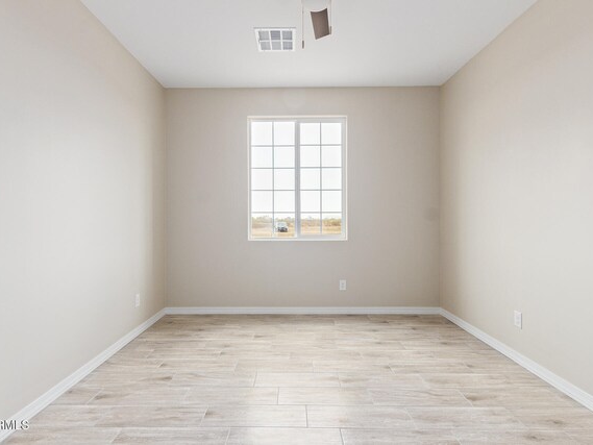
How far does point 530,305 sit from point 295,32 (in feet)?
9.46

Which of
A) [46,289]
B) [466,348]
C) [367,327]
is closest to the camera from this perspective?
[46,289]

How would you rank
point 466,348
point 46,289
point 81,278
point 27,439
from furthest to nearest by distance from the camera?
point 466,348 > point 81,278 > point 46,289 > point 27,439

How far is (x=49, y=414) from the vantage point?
7.99 feet

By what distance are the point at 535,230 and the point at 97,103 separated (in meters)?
3.46

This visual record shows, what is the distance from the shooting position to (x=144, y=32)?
3.53m

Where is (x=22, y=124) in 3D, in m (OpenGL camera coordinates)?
(-1.53, 0.55, -2.32)

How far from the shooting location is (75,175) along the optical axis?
115 inches

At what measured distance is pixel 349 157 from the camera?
16.6 ft

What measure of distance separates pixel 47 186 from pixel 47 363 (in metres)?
1.09

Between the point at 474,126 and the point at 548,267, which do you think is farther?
the point at 474,126

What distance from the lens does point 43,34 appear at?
2542 millimetres

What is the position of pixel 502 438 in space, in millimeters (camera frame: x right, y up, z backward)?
(1071, -1120, -2212)

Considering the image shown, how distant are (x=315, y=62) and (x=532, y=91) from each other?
1.98 meters

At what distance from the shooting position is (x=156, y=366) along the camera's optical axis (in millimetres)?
3252

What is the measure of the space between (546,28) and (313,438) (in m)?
3.11

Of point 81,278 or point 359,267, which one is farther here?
point 359,267

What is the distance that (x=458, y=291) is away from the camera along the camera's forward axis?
4.60 m

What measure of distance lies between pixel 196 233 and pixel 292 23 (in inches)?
105

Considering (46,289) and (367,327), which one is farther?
(367,327)

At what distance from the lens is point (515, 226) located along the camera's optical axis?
11.2 ft

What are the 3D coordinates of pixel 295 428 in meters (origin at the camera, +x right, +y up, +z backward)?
(-0.01, -1.12, -2.29)

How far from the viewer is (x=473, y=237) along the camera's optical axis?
421cm
